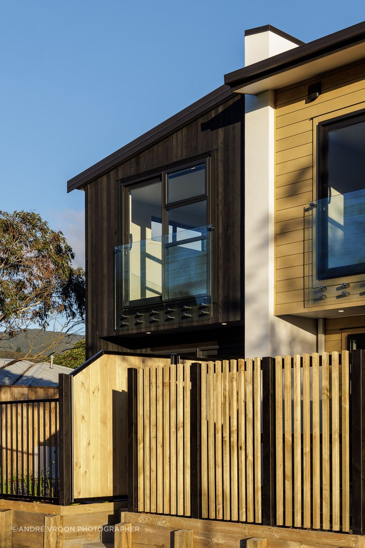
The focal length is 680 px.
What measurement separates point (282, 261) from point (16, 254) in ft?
47.7

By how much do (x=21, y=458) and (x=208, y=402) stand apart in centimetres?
559

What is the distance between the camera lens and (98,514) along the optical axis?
352 inches

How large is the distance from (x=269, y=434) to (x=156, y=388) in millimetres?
1850

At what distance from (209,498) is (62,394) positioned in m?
2.51

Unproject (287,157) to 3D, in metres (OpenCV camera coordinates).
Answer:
(1.69, -1.86, 10.88)

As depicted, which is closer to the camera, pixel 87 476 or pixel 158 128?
pixel 87 476

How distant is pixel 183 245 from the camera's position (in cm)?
1216

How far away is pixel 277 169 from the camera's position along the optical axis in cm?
1100

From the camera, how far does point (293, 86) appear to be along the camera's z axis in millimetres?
10953

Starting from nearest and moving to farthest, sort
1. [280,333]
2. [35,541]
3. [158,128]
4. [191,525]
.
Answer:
[191,525]
[35,541]
[280,333]
[158,128]

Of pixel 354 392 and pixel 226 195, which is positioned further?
pixel 226 195

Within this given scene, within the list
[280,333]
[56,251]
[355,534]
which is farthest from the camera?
[56,251]

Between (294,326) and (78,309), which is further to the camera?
(78,309)

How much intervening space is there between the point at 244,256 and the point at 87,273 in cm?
429

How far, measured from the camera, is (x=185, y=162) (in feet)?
41.4

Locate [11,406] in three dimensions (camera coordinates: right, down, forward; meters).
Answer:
(-2.59, 2.00, 10.28)

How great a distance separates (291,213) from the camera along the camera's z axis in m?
10.6

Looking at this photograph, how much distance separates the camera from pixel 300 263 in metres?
10.4

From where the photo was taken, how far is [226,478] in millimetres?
7500

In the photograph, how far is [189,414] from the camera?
8.05m

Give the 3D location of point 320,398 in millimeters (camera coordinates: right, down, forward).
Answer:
(1545, 1397, 7590)

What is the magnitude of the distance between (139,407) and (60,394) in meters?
1.17
